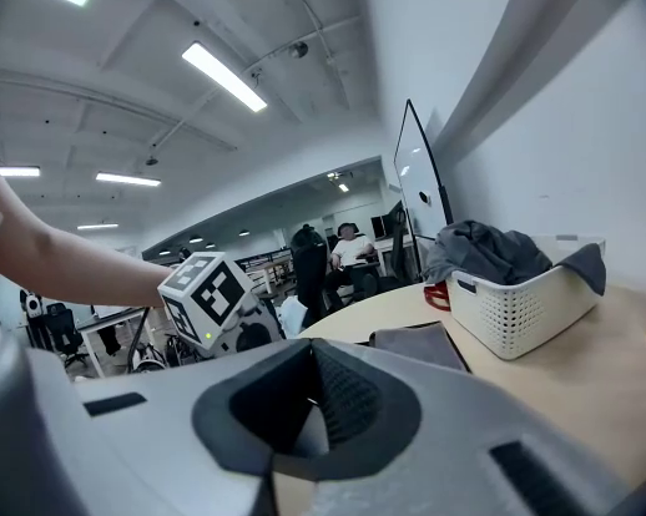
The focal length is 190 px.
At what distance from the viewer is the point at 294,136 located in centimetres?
289.3

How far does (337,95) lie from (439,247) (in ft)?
10.260

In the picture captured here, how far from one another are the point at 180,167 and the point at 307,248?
420.5 centimetres

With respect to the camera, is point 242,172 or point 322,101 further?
point 242,172

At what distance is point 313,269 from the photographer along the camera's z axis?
4.327 feet

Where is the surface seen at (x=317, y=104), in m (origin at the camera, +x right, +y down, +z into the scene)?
(-0.059, -2.452, 2.456)

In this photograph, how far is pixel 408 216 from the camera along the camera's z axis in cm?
193.7

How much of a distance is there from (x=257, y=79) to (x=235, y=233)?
343.7 cm

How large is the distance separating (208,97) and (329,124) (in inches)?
74.51

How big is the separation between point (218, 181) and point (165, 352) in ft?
11.049

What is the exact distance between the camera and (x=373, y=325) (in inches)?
20.42

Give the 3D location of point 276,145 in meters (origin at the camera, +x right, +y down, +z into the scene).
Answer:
(-0.837, -2.058, 3.015)

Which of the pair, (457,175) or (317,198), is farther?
(317,198)

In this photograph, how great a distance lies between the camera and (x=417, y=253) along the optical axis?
1990mm

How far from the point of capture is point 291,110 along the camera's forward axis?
2.454 m

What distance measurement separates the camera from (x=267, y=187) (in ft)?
10.573

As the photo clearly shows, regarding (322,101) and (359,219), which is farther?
(359,219)

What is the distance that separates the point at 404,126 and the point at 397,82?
576 mm

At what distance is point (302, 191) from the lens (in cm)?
403.4

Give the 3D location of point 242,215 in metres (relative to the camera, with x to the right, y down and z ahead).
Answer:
(-1.938, -1.032, 4.211)

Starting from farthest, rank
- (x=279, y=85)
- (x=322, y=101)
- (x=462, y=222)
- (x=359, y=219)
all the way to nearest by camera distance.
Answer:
(x=359, y=219) → (x=322, y=101) → (x=279, y=85) → (x=462, y=222)

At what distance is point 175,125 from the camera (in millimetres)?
2032

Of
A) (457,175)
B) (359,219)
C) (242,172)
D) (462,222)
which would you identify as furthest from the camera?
(359,219)
